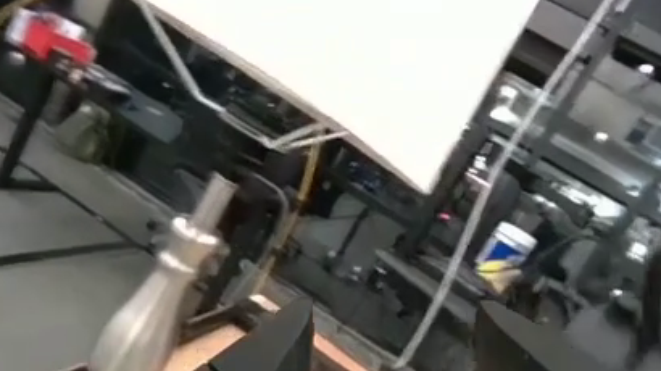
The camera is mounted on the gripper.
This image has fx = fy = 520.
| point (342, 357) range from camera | 90 cm |
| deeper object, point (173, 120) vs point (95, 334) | point (173, 120) |
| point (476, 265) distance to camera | 151 cm |
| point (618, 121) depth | 337 cm |
